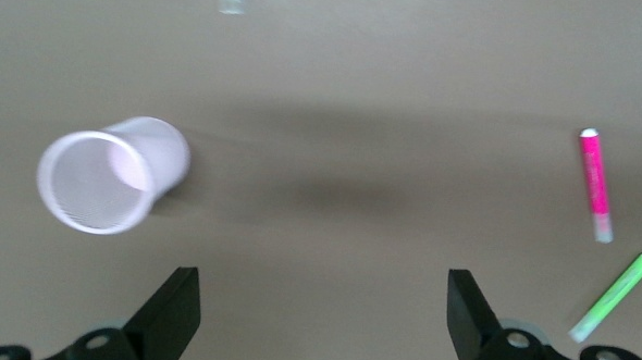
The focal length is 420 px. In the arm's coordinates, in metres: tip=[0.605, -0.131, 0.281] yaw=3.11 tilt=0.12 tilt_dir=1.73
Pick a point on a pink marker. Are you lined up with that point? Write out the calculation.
Pink marker: at (589, 136)
Where the gripper would land: (335, 123)
Offset right in the image ≈ 0.273 m
Offset up in the image ≈ -0.018 m
Image right, in the arm's axes = (cos(yaw), sin(yaw)) = (cos(3.11), sin(3.11)) = (-1.000, 0.032)
Image up, in the arm's axes = (-sin(yaw), cos(yaw)) = (-0.032, -1.000)
Move = offset right × image right + offset up × image up = 0.273 × (-1.000, 0.032) + (-0.018) × (-0.032, -1.000) = (-0.272, 0.027) m
New position = tip + move = (0.605, -0.131) + (-0.272, 0.027) = (0.333, -0.104) m
Length of the move = √((-0.272)² + 0.027²) = 0.273 m
Lined up (within 0.02 m)? 0.273 ≥ 0.02, so no
